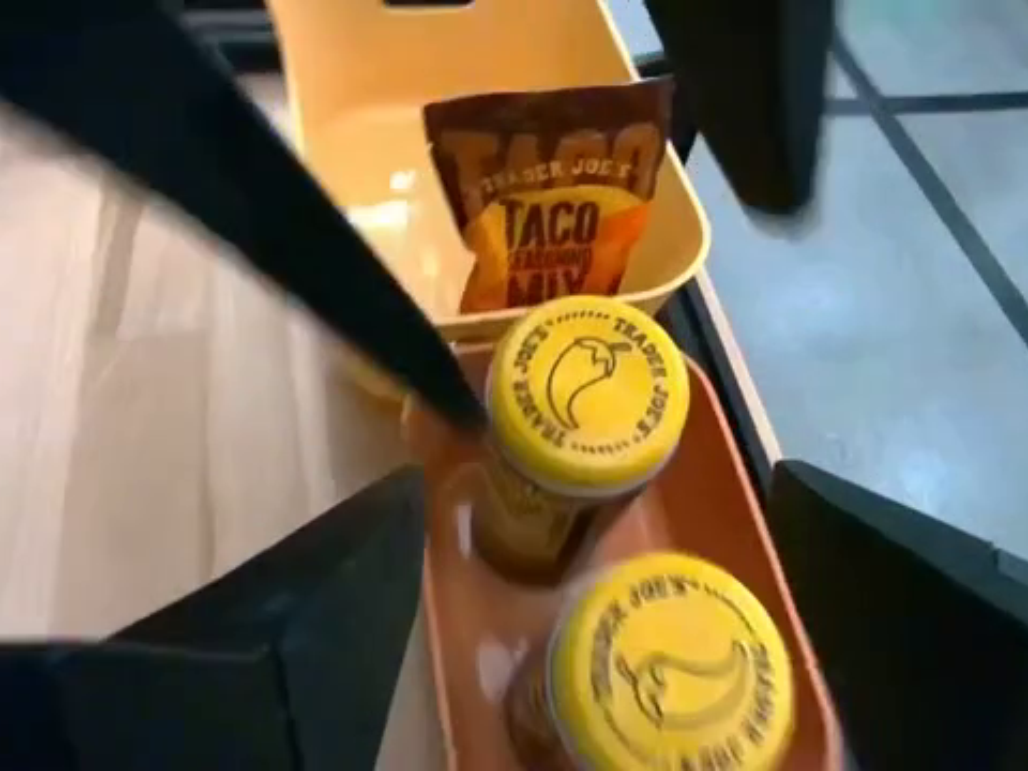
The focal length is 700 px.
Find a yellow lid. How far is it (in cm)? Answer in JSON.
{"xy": [671, 677], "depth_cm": 13.1}
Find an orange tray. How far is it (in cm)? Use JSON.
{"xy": [491, 617], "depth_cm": 23.4}
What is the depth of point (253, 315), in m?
0.302
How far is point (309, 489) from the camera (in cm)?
26.3
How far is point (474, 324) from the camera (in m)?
0.213
